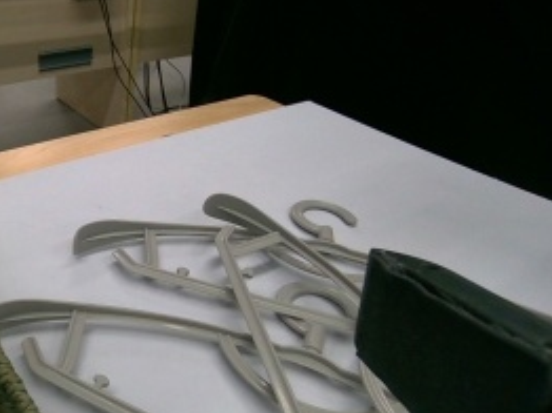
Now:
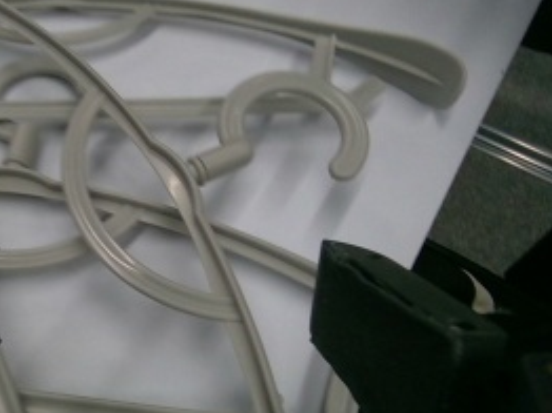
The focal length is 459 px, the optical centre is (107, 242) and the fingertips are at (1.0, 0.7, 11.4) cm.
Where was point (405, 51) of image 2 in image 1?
out of view
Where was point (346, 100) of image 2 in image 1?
out of view
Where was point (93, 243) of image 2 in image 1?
out of view
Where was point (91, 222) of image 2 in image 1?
[383, 402]
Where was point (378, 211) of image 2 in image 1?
out of view
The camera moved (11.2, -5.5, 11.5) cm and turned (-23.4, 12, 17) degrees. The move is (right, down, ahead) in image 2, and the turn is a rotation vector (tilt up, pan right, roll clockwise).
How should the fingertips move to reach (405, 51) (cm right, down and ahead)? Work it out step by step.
In image 1: out of view, so can't triangulate
Estimated depth ≈ 24.7 cm
Right of the camera ≈ 16.2 cm
Down from the camera ≈ -10.4 cm
Offset = (right, down, depth) - fingertips = (16.2, -10.4, 24.7) - (1.0, 0.7, 11.4) = (15.2, -11.1, 13.3) cm
Between the fingers? no
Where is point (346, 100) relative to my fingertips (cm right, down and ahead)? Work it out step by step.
In image 1: out of view, so can't triangulate
Estimated depth ≈ 22.5 cm
Right of the camera ≈ 11.8 cm
Down from the camera ≈ -7.1 cm
Offset = (right, down, depth) - fingertips = (11.8, -7.1, 22.5) - (1.0, 0.7, 11.4) = (10.8, -7.8, 11.1) cm
Between the fingers? no
